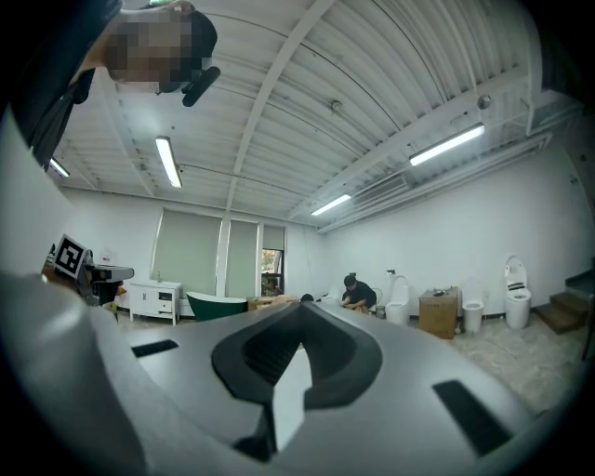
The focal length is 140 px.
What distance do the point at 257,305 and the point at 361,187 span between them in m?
3.35

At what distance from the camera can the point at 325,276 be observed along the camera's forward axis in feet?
14.91

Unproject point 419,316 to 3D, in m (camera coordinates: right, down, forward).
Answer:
(1.861, 1.281, 1.636)

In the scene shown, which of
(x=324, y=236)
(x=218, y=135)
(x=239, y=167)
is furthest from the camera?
(x=324, y=236)

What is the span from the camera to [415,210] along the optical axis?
2.50 meters

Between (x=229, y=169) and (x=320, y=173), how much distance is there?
5.444 feet

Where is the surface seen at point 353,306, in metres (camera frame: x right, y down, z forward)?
(0.890, 1.210, 2.163)

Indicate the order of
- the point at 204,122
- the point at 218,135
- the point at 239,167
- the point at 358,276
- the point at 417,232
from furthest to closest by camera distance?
the point at 358,276
the point at 417,232
the point at 239,167
the point at 218,135
the point at 204,122

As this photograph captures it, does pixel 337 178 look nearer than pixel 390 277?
Yes

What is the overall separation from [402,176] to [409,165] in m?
0.36

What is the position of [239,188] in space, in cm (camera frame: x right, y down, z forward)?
(-133.8, -101.6, 281.8)

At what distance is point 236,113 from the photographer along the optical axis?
126.6 centimetres

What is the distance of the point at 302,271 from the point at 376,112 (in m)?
4.02

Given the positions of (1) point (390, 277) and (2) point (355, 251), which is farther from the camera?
(2) point (355, 251)

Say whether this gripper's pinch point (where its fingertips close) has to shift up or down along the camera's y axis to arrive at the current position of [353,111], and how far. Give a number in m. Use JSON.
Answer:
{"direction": "up", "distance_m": 1.499}

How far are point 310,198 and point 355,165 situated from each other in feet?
4.03

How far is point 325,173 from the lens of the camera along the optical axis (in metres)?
2.44

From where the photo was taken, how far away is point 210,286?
2.90 m

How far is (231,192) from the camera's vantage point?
2.64 m

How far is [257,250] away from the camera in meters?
3.75

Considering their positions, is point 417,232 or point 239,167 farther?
point 417,232

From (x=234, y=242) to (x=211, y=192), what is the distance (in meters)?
1.37

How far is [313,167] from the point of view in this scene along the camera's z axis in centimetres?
230.2

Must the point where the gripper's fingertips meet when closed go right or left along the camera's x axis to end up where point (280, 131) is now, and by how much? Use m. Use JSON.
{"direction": "left", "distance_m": 0.267}

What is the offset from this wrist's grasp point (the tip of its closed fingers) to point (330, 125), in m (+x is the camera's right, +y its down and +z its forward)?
(0.374, -1.441, 1.382)

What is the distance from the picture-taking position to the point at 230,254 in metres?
3.37

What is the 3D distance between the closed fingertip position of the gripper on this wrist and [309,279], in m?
4.33
